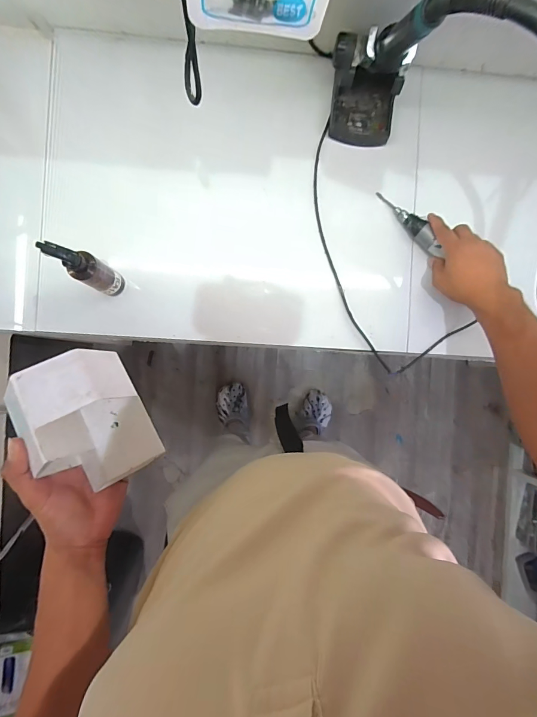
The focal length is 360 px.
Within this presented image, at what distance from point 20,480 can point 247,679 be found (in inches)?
10.47

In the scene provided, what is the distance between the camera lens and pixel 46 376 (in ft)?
1.036

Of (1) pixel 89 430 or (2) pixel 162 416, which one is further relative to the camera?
(2) pixel 162 416

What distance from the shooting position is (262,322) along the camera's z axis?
573 mm

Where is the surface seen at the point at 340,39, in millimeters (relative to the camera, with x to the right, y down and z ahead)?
(99, -436, 486)

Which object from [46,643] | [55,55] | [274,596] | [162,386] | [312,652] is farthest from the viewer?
[162,386]

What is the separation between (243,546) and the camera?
262mm

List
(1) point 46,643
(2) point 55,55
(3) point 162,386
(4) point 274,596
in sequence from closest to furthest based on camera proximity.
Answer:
(4) point 274,596 → (1) point 46,643 → (2) point 55,55 → (3) point 162,386

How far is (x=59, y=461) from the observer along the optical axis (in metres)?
0.364

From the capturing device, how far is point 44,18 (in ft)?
1.771

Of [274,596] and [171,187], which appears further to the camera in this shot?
[171,187]

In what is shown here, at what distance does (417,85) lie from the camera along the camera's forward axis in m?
0.578

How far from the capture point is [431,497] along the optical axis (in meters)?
1.415

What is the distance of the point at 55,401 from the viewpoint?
12.34 inches

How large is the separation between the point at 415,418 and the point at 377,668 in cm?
136.7

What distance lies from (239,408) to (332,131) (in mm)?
947

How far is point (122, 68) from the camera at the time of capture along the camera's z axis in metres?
0.550

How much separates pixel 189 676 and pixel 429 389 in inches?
55.21

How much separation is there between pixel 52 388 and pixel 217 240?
0.390 meters

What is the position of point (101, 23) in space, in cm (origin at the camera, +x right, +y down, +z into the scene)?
(-26.4, -53.0, 56.3)

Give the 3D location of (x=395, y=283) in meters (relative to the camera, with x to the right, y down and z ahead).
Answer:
(0.218, -0.129, 0.610)

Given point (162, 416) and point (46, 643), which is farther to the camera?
point (162, 416)

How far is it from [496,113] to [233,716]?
835 mm
